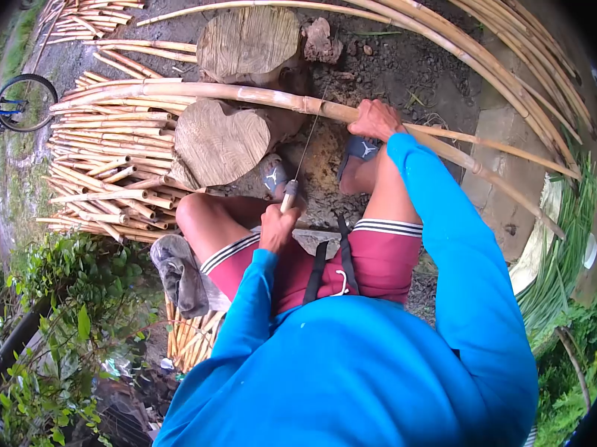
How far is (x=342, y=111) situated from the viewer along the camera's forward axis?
0.431 m

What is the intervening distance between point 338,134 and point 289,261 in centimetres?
56.4

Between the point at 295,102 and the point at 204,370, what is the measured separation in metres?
0.524

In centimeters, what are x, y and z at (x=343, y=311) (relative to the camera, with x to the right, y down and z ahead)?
(6.9, 13.4, 32.6)

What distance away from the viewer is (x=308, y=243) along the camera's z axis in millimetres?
1016

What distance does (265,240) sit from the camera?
17.32 inches

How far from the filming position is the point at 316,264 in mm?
496

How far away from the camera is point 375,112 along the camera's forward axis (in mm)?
406

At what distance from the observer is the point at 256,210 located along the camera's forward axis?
633 mm

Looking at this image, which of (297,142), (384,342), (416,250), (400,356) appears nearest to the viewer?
(400,356)

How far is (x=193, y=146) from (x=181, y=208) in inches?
5.81

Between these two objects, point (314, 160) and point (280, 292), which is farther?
point (314, 160)

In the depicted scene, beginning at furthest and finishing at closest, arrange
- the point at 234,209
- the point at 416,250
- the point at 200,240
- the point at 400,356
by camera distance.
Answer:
the point at 234,209 > the point at 200,240 > the point at 416,250 > the point at 400,356

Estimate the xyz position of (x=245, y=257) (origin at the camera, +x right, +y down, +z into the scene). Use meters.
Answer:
(-0.115, 0.075, 0.491)

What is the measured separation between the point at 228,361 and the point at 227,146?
427 millimetres

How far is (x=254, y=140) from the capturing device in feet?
1.508

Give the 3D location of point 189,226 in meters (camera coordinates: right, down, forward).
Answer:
(-0.249, 0.005, 0.485)

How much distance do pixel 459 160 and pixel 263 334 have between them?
589mm

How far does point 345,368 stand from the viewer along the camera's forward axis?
205 mm

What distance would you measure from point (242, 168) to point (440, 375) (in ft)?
1.652

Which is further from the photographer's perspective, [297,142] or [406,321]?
[297,142]

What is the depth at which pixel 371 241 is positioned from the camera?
1.472 ft

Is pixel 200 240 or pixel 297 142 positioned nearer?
pixel 200 240
